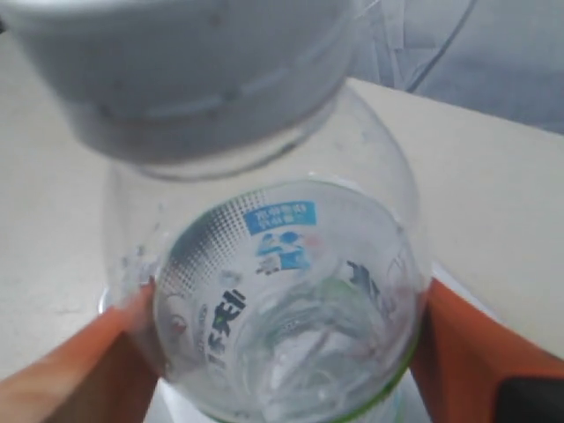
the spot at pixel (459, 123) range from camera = 34.0cm.
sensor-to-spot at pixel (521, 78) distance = 41.7cm.
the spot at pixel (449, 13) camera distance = 44.3cm.
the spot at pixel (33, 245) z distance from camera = 32.4cm.
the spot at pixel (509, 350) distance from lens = 7.8cm.
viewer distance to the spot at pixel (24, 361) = 26.2cm.
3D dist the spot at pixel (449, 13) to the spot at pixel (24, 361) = 46.7cm.
